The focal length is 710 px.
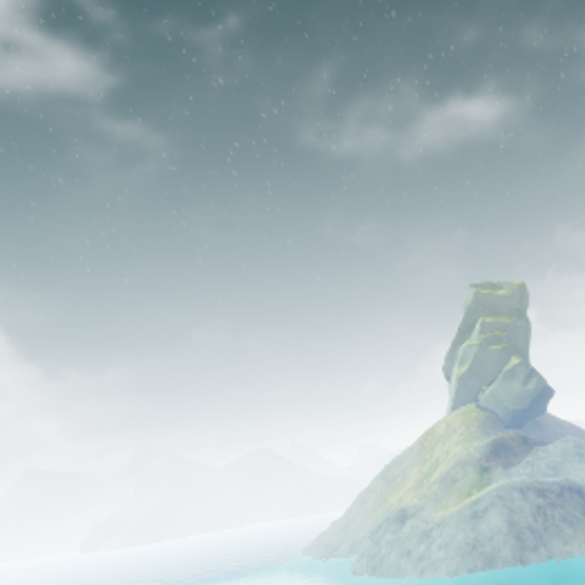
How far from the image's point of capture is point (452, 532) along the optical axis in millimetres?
41022

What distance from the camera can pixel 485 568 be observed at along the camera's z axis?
122 ft

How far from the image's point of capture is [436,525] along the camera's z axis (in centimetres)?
4254

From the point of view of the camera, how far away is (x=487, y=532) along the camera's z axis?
39.4 metres

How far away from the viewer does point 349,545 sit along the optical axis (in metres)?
63.7
